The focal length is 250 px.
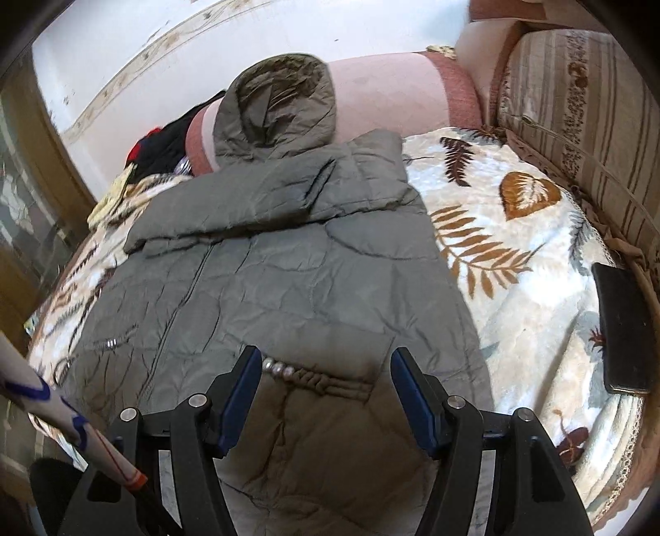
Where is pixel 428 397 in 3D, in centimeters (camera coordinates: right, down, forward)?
(3.5, 3.9, 7.6)

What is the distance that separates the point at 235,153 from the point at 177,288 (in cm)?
35.0

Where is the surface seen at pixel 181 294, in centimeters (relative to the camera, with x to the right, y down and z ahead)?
(-16.7, 1.2, 26.0)

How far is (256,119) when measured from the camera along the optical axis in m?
0.455

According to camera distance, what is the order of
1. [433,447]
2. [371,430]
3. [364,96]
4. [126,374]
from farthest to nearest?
[364,96]
[126,374]
[371,430]
[433,447]

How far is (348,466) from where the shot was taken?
12.1 centimetres

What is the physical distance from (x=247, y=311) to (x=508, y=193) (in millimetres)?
375

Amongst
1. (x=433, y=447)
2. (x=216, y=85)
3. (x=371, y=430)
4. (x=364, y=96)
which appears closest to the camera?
(x=433, y=447)

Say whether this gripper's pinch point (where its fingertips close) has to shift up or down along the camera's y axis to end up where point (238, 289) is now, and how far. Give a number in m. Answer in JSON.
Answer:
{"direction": "up", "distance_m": 0.032}

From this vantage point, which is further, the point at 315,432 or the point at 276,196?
the point at 276,196

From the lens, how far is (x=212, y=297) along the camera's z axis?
244mm

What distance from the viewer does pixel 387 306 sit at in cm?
18.5

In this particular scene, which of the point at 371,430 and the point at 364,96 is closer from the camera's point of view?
the point at 371,430

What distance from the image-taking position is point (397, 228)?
237 mm

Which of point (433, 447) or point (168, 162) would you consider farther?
point (168, 162)

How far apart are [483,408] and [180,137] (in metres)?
0.957

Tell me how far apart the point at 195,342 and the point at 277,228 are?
0.517ft

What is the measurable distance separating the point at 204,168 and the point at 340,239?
1.891ft

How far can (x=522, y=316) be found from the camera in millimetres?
167

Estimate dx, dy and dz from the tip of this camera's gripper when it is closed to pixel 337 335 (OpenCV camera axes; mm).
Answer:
(7, 1, 53)

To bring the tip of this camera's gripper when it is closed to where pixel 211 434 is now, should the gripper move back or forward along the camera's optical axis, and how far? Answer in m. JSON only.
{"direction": "back", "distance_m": 0.069}

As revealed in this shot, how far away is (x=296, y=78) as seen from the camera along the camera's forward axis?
0.407 metres

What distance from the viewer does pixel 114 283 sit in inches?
12.73

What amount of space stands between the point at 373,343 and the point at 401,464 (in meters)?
0.085

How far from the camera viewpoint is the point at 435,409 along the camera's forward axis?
0.227 ft

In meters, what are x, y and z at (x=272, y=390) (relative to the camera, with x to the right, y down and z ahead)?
(-0.038, 0.076, 0.167)

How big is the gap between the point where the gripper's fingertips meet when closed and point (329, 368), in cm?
4.4
